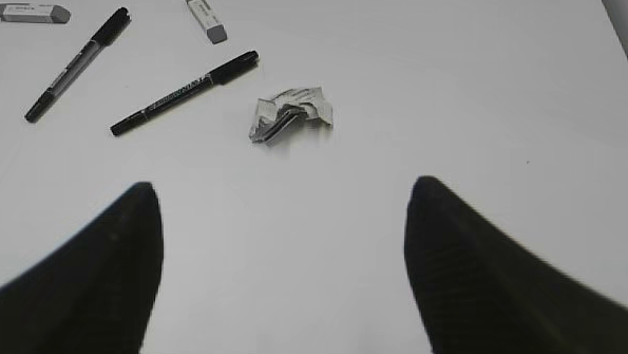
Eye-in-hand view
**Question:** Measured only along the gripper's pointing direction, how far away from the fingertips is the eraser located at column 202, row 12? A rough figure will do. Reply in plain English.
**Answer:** The approach-axis offset between the TCP and the eraser located at column 202, row 12 is 15 inches.

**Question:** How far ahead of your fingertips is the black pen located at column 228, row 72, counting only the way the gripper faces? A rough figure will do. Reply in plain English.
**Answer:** The approach depth from the fingertips to the black pen located at column 228, row 72 is about 13 inches.

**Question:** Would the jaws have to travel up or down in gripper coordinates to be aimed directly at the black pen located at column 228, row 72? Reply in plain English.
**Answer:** For pointing at the black pen located at column 228, row 72, the required vertical shift in the gripper's own frame is down.

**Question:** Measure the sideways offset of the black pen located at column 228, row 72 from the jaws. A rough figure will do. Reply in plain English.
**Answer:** The left-right offset of the black pen located at column 228, row 72 with respect to the end effector is 2 inches to the left.

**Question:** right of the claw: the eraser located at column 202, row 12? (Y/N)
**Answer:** N

